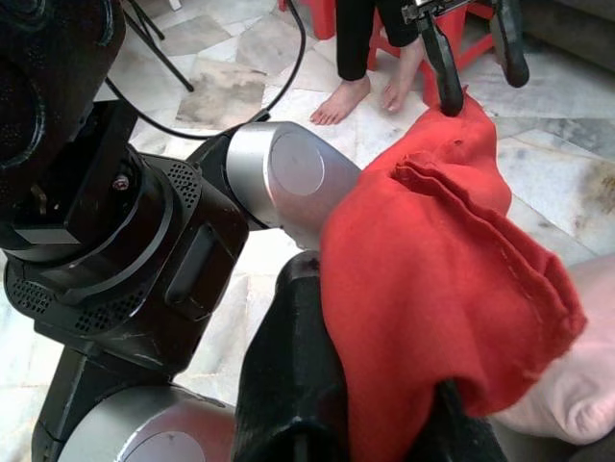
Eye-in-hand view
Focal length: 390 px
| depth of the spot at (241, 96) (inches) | 51.5 |
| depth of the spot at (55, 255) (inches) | 6.7 |
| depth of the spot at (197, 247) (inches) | 8.7 |
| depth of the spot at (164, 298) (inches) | 8.2 |
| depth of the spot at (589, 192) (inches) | 36.8 |
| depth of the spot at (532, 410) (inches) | 20.4 |
